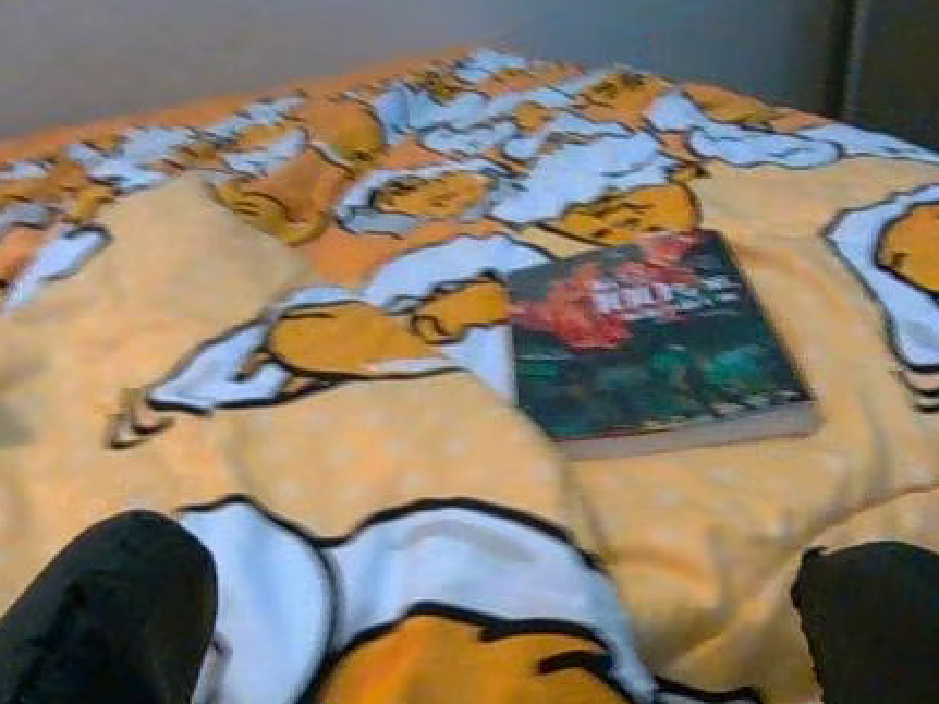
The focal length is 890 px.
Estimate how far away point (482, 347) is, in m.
0.501
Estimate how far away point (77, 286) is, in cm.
54.5
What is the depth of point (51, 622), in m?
0.073
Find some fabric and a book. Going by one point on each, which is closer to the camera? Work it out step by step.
Fabric: pixel (497, 628), depth: about 32.1 cm
Book: pixel (648, 349), depth: about 47.3 cm
Depths: 32.1 < 47.3
Answer: fabric
